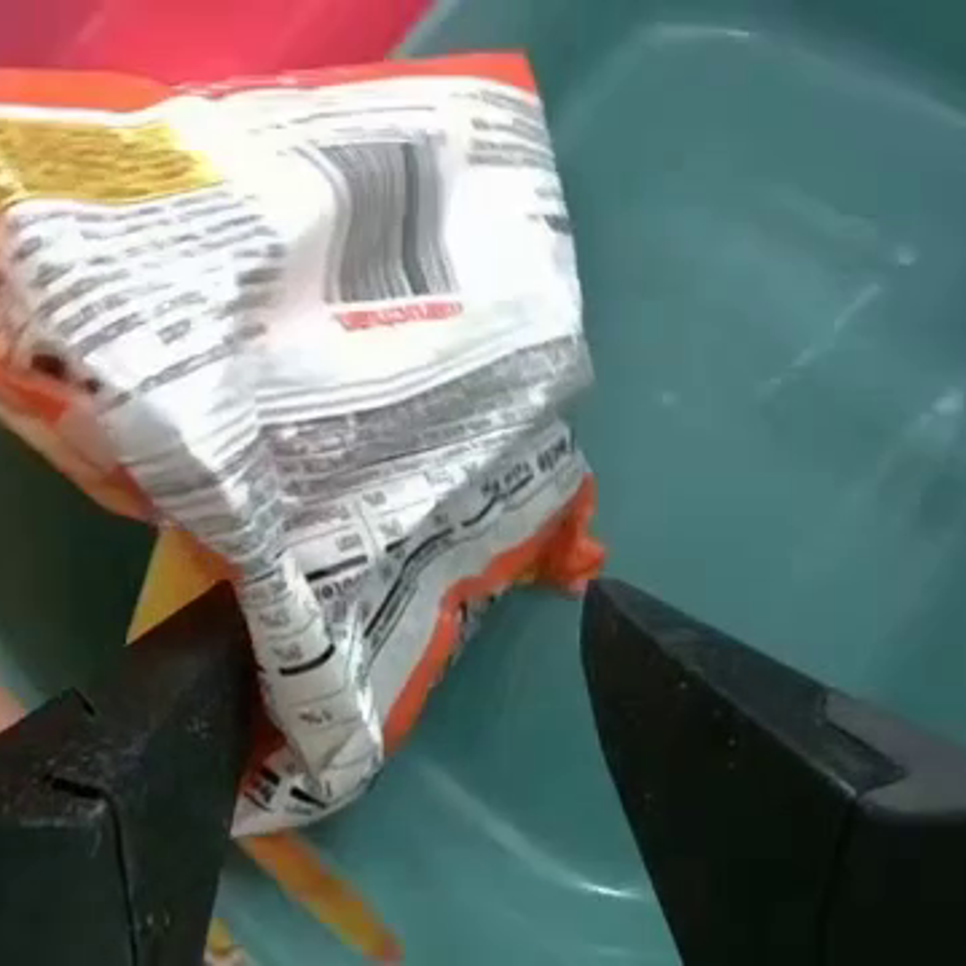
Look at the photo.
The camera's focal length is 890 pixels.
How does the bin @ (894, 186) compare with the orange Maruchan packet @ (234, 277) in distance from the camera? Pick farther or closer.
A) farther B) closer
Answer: A
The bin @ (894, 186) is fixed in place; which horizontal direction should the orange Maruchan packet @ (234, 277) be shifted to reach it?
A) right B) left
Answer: A
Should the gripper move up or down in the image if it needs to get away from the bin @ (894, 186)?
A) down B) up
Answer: A
